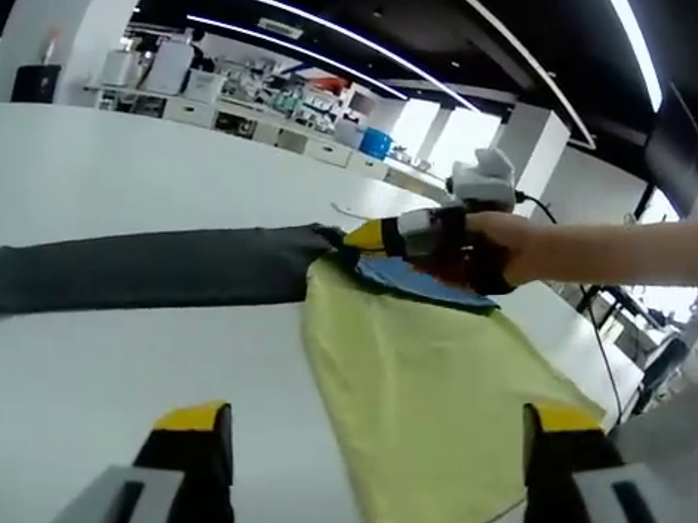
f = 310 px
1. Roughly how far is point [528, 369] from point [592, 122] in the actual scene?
Roughly 5.117 m
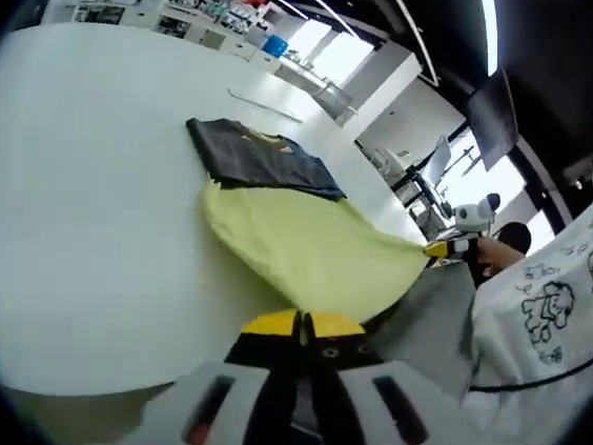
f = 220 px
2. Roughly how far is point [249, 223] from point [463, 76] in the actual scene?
Roughly 4.846 m
